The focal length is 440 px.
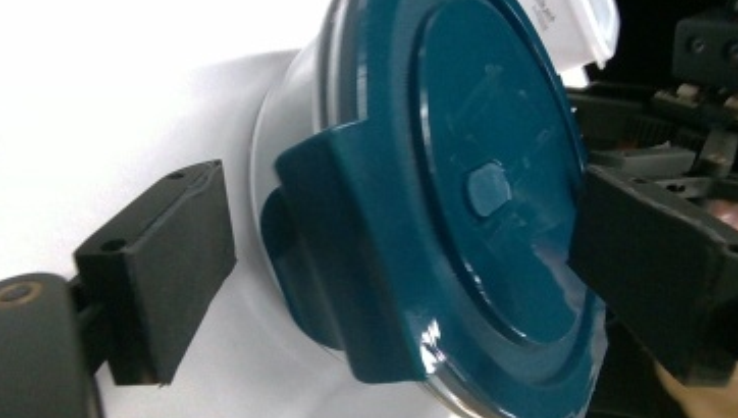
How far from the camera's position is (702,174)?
0.622 ft

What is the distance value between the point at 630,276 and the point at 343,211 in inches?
2.32

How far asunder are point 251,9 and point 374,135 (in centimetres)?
9.9

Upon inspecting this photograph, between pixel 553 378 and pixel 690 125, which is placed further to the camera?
pixel 690 125

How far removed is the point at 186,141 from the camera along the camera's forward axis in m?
0.128

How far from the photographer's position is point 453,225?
4.06 inches

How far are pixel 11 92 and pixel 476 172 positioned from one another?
11.1cm

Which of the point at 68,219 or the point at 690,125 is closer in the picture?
the point at 68,219

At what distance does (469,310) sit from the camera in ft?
0.340

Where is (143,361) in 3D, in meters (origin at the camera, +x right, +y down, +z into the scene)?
(-0.036, 0.024, 0.070)

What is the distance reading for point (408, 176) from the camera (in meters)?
0.086

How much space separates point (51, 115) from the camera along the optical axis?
104 mm

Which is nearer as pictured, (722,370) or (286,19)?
(722,370)

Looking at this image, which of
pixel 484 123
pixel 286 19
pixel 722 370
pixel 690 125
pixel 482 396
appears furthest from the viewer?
pixel 690 125

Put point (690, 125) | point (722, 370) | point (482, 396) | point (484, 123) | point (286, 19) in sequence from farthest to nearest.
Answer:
1. point (690, 125)
2. point (286, 19)
3. point (484, 123)
4. point (482, 396)
5. point (722, 370)

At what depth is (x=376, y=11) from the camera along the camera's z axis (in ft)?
0.326

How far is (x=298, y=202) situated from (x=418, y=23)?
5.3 centimetres

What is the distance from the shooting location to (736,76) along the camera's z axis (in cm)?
19.2

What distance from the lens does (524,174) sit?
0.139 m

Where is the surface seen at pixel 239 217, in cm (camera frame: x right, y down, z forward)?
(-3.7, 0.2, 12.8)

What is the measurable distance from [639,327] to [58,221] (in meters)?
0.126

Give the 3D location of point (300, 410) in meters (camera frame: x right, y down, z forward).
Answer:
(-0.021, 0.063, 0.139)

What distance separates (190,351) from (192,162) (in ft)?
0.173
